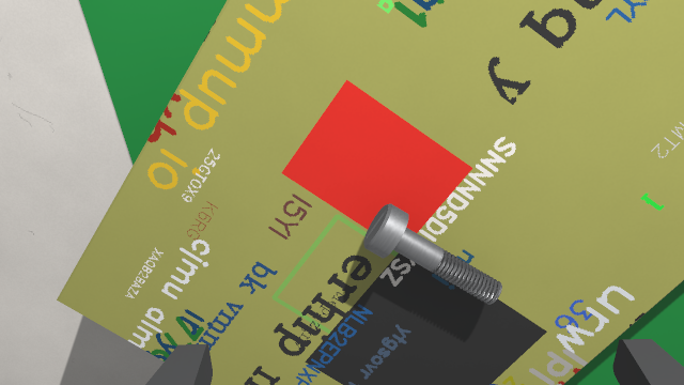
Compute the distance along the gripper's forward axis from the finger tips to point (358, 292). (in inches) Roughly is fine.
around 3in
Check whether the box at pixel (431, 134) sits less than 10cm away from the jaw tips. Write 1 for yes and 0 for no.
1
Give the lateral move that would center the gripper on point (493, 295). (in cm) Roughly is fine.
right 3cm
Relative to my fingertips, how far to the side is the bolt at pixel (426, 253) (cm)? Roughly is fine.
right 1cm
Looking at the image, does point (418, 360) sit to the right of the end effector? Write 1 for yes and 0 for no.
1
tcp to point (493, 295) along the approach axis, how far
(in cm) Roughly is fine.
around 6cm
